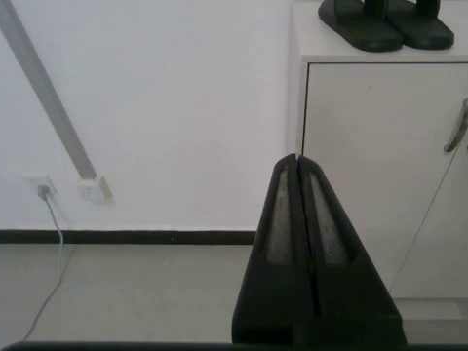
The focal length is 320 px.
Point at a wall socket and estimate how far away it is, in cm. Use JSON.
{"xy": [38, 182], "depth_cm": 93.9}
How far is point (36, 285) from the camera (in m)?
1.013
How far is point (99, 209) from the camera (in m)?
1.020
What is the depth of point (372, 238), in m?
0.674
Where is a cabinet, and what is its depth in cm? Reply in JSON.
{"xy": [379, 175], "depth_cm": 55.2}
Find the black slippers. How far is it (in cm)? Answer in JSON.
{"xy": [384, 19], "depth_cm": 48.9}
